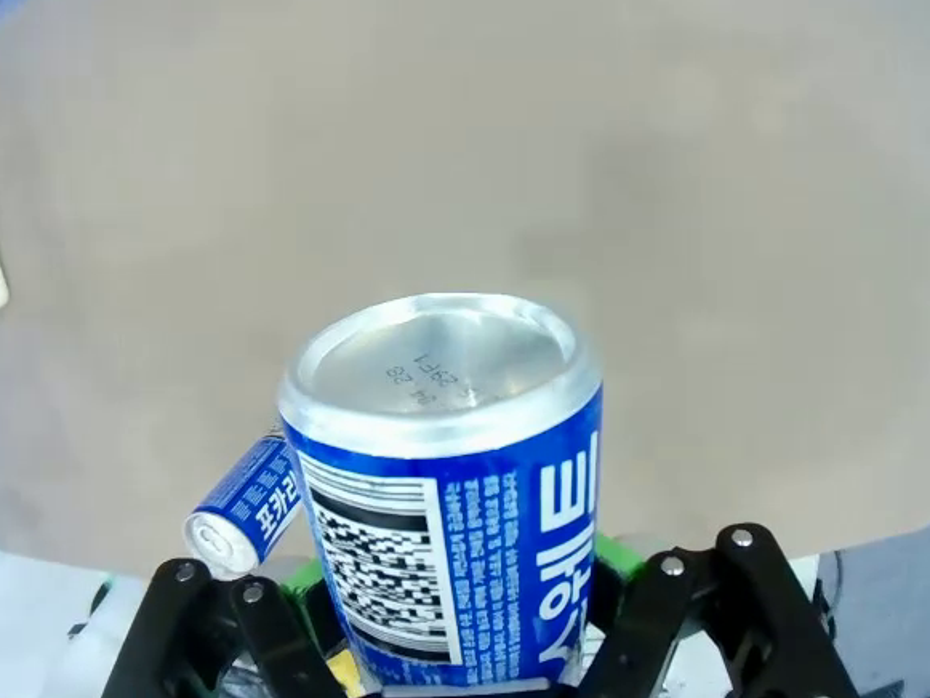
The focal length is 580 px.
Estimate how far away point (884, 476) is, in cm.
34.7
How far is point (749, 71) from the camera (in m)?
0.278
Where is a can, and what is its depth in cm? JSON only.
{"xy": [487, 484], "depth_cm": 7.8}
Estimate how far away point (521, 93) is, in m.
0.309
